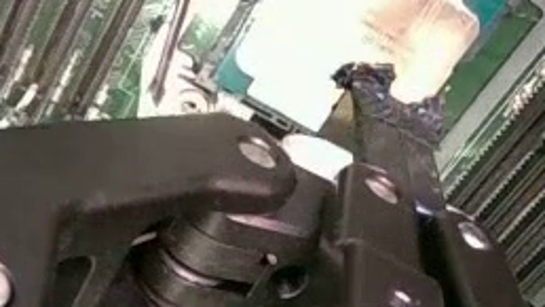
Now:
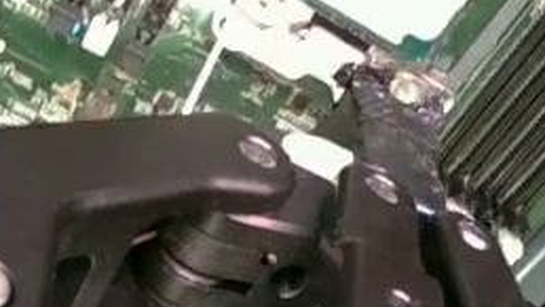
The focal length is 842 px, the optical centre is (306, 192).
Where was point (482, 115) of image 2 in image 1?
hidden
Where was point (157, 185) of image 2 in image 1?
on the gripper
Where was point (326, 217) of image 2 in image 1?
on the gripper
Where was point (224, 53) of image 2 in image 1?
hidden
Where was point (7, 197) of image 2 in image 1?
on the gripper
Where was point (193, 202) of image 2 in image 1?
on the gripper
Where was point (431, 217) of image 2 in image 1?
on the gripper
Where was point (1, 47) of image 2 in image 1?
out of view
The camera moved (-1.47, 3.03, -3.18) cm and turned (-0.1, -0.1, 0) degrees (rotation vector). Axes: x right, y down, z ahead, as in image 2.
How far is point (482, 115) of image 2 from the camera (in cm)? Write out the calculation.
Match in image 1: hidden, so can't triangulate
Depth by eye ≈ 24.5 cm
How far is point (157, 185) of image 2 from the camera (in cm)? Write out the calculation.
Match in image 1: it moves with the camera, so can't triangulate
Depth by eye ≈ 9.8 cm
